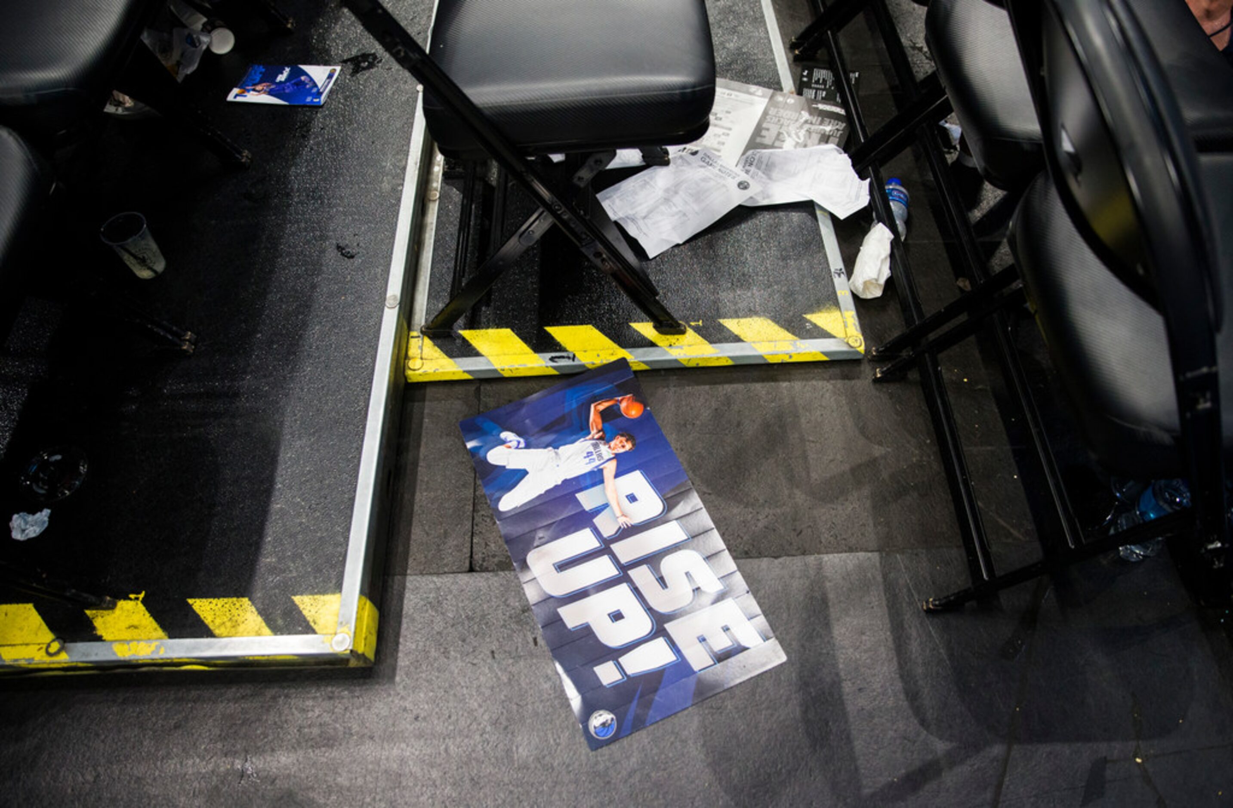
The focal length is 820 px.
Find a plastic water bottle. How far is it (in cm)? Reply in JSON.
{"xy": [1151, 511], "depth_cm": 123.3}
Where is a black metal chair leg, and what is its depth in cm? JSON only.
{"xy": [1064, 560], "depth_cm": 103.5}
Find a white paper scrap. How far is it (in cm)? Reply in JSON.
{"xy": [676, 199], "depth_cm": 147.9}
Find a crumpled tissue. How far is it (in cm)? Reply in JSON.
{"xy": [872, 263], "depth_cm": 142.7}
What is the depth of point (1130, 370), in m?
0.840
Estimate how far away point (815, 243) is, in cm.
147.4
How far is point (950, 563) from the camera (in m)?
1.247
